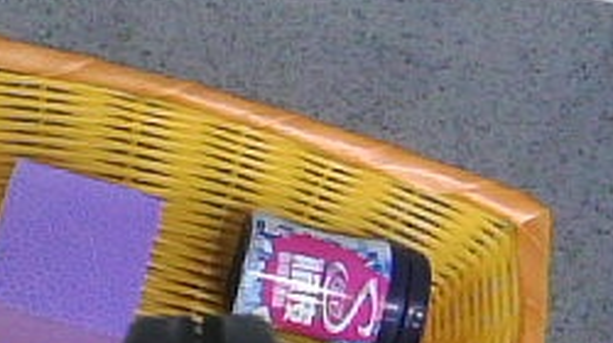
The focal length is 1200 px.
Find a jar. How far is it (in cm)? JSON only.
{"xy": [349, 292], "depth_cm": 48.6}
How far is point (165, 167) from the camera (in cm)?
52.1
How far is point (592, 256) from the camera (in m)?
0.57
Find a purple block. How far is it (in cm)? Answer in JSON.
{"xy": [62, 280], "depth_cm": 44.8}
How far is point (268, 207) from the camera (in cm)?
52.6
